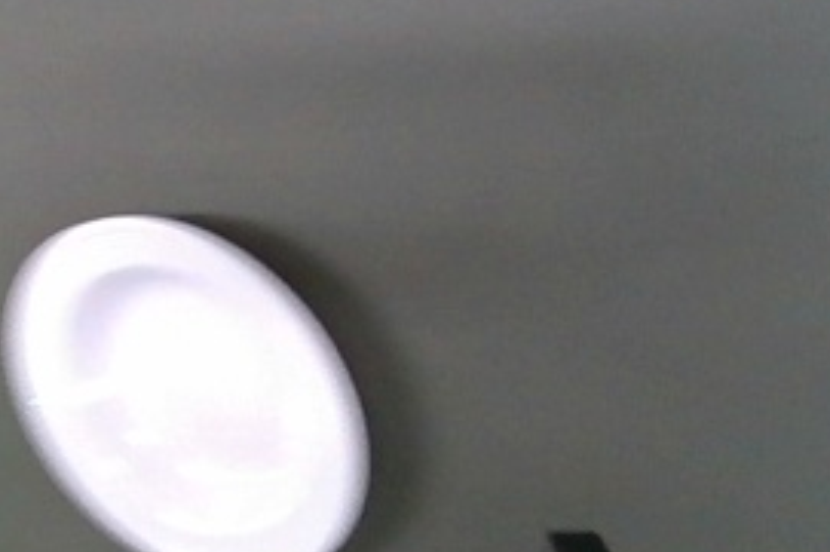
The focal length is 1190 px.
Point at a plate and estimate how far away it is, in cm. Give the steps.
Position in the image: (188, 403)
Opposite edges: (37, 250), (336, 549)
Size in pixels = √((336 - 37)² + (549 - 250)²) = 423 px
Real size ≈ 22.4 cm
Distance = focal length × real size / size in pixels = 1190 × 22.4 / 423 = 63.0 cm
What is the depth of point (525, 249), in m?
0.533
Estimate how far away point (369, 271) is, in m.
0.582
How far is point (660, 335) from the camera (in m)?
0.512
